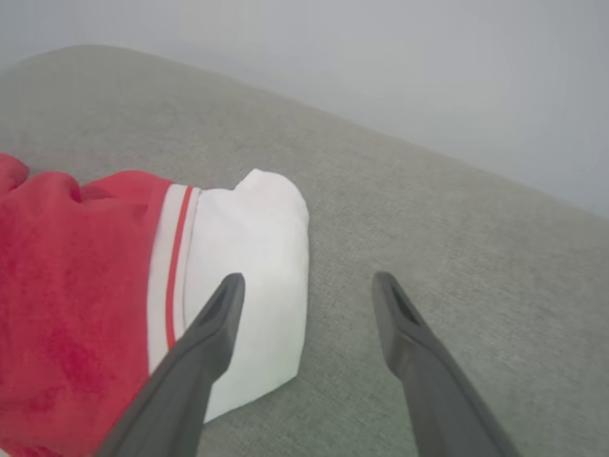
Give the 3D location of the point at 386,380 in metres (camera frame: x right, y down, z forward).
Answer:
(0.042, 0.077, 0.161)

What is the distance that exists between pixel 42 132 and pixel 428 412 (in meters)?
0.38

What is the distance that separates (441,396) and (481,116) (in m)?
0.40

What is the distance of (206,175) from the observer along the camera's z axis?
9.87 inches

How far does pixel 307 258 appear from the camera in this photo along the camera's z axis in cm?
20.1

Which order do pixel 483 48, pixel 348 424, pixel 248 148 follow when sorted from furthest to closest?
1. pixel 483 48
2. pixel 248 148
3. pixel 348 424

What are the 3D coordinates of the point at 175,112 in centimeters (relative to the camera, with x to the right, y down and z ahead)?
(-12.8, -11.5, 30.8)

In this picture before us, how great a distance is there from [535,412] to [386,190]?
0.16m

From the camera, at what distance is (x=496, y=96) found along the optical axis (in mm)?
350

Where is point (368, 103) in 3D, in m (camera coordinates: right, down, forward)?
(0.088, -0.171, 0.429)

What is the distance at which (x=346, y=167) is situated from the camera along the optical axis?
10.22 inches

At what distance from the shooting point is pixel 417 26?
1.102 ft

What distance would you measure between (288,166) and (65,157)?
0.646 feet

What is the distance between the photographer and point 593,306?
19.1 centimetres

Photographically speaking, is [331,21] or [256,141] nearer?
[256,141]

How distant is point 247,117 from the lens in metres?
0.30

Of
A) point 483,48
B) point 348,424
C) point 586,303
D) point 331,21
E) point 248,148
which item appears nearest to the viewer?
point 348,424

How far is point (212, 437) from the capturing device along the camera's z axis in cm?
15.1

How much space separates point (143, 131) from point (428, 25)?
0.31 meters

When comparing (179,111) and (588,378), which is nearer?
(588,378)

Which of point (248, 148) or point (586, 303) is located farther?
point (248, 148)

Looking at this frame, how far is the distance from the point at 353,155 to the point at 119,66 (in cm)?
32.1

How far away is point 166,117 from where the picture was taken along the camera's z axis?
0.30 meters
